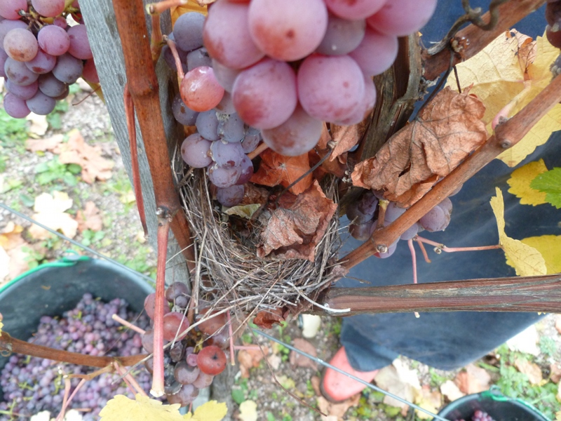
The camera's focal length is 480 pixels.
Measured from the camera, the closer of the red rubber boot at (x=342, y=382) and the bunch of grapes at (x=187, y=348) is the bunch of grapes.
The distance from the camera to the surface at (x=89, y=152) comes out to 73.3 centimeters.
Of the surface at (x=15, y=238) and the nest of dried grass at (x=241, y=259), the shallower in depth is the nest of dried grass at (x=241, y=259).
From the camera's viewpoint, the closer of the surface at (x=369, y=64) and the curled dry leaf at (x=426, y=148) is the surface at (x=369, y=64).
From where the picture was taken, the surface at (x=7, y=3) is about 22.9 centimeters away.
